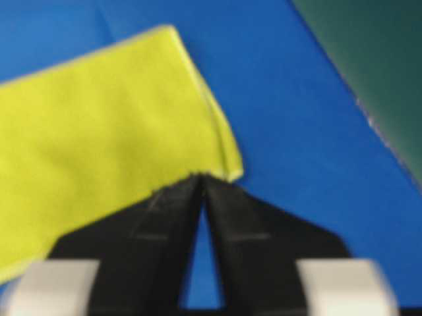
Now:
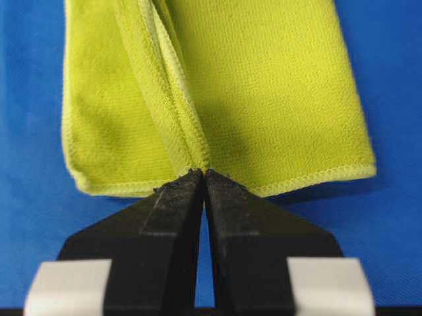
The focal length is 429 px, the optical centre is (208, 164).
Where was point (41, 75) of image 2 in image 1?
out of view
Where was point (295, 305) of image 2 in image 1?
on the gripper
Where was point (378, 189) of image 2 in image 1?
hidden
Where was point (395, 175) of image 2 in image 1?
hidden
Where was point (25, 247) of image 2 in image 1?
out of view
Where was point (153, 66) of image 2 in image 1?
out of view
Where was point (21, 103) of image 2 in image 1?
out of view
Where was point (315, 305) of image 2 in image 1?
on the gripper
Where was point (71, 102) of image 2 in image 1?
out of view
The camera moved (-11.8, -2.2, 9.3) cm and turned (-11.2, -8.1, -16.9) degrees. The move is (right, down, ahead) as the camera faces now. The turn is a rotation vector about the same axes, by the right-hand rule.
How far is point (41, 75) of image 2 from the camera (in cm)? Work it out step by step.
In image 1: out of view, so can't triangulate
Depth by eye ~ 24.3 cm
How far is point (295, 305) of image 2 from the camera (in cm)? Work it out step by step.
In image 1: it moves with the camera, so can't triangulate
Depth by eye ~ 7.7 cm
